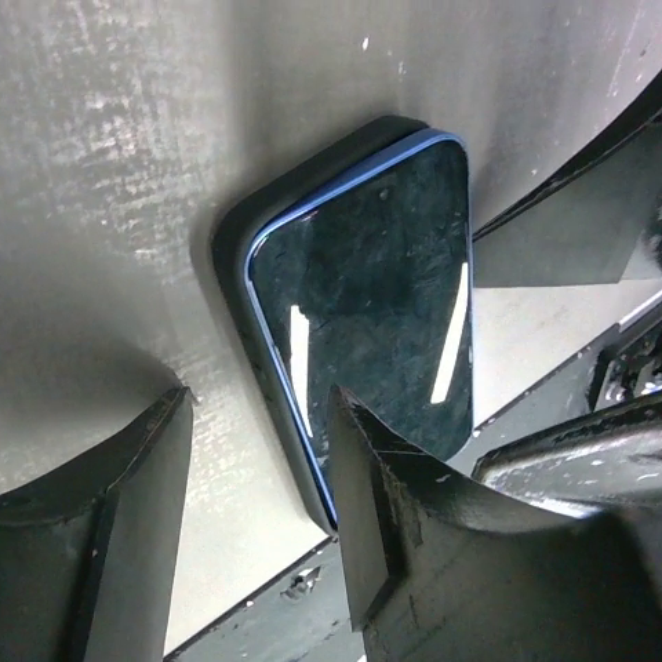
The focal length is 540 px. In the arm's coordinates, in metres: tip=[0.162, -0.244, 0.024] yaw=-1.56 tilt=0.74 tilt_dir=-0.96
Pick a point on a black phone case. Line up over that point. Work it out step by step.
Black phone case: pixel (236, 231)
Spot straight below the gripper: (228, 379)
Gap right in the picture ≈ -0.002 m
Gap up in the picture ≈ 0.047 m
Picture right, in the arm's axes = (cos(yaw), sin(yaw)) = (cos(-1.56), sin(-1.56)) = (0.011, -1.000)
Picture up, in the arm's axes = (-sin(yaw), cos(yaw)) = (1.000, 0.011)
Move = gap right × picture right + gap up × picture up = -0.002 × (0.011, -1.000) + 0.047 × (1.000, 0.011) = (0.047, 0.003) m
Goal = tip + move = (0.162, -0.244) + (0.047, 0.003) = (0.209, -0.241) m
Distance to move = √(0.047² + 0.003²) = 0.047 m
Lined up before the move (within 0.02 m)? 0.047 ≥ 0.02, so no
